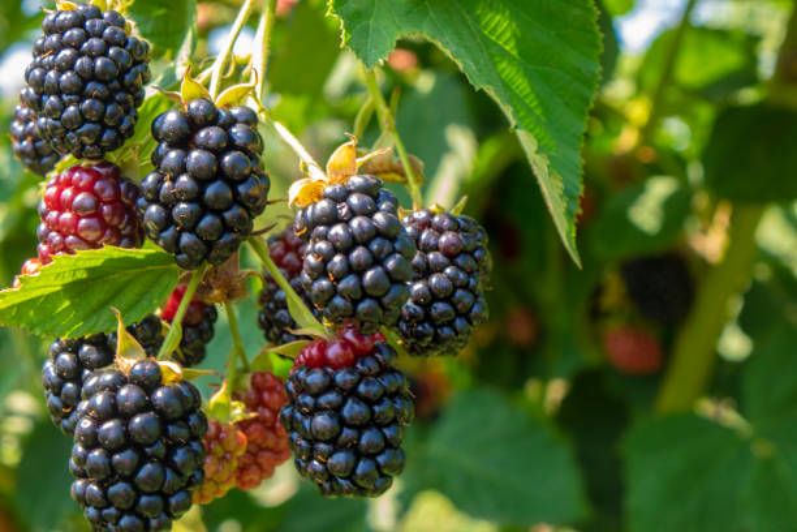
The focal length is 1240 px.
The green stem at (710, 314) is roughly 1 centimetre across.
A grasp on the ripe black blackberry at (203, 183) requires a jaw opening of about 2 centimetres.
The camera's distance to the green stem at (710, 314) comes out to 32 centimetres.
